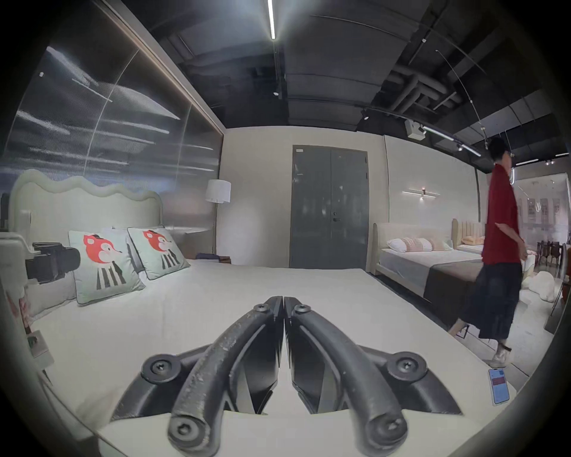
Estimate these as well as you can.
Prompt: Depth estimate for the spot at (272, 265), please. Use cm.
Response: 296.5 centimetres

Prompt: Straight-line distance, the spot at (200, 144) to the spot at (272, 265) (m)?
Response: 2.367 metres

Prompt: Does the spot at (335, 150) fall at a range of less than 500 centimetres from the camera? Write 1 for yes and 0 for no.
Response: 1

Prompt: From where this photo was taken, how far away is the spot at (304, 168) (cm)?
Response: 289.0 centimetres

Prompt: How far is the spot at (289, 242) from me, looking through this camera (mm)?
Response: 2947 millimetres

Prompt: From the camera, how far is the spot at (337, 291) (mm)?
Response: 874 millimetres

